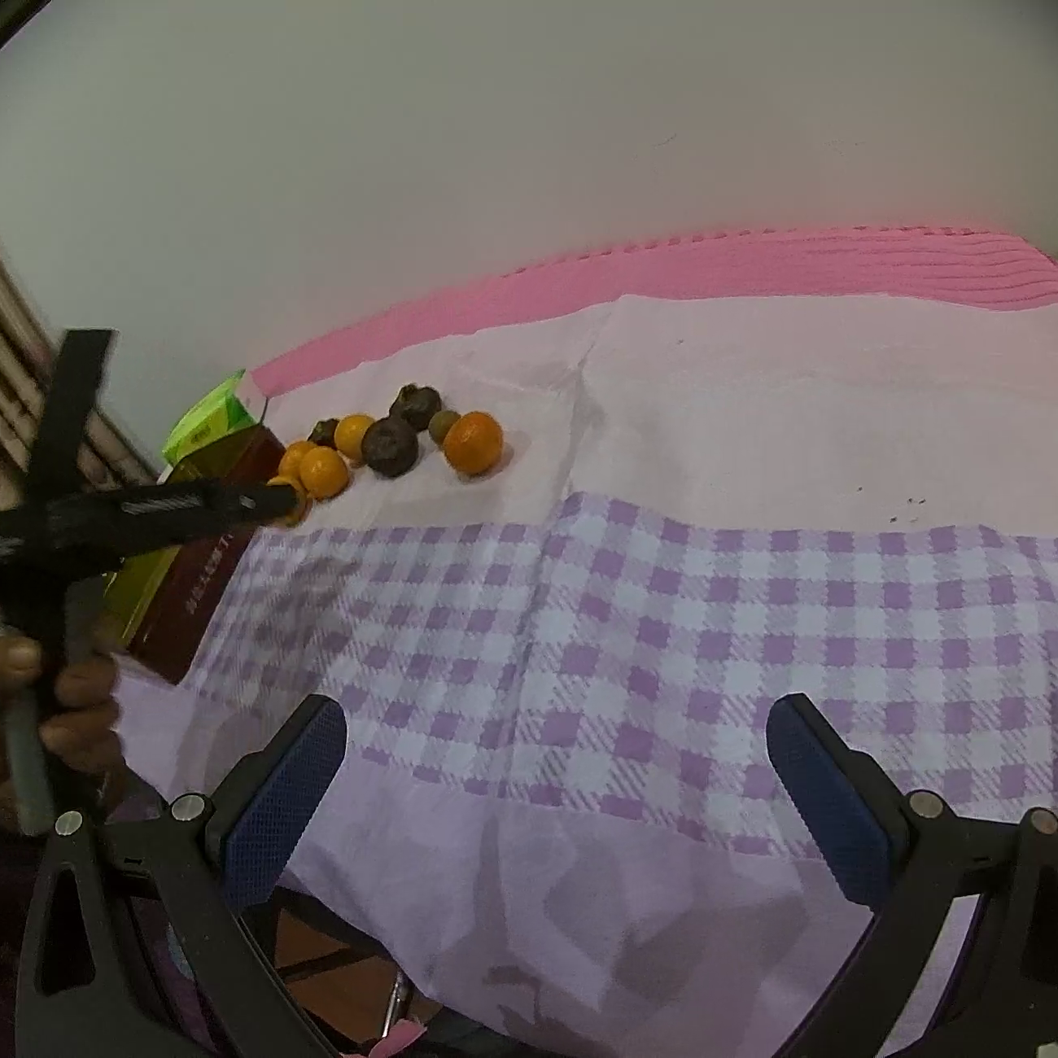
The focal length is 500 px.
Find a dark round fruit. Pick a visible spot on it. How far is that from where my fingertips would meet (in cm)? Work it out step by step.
Where the fingertips would meet: pixel (561, 690), depth ≈ 12.9 cm
Dark round fruit: pixel (389, 446), depth ≈ 32.6 cm
Ahead = object depth − fingertip depth = 32.6 − 12.9 = 19.7 cm
Right of the fingertips ≈ -11.6 cm
Down from the fingertips ≈ -10.9 cm
Distance = √(ahead² + right² + down²) = √(19.7² + (-11.6)² + (-10.9)²) = 25.3 cm
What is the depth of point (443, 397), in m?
0.388
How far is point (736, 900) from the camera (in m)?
0.126
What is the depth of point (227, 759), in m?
0.230
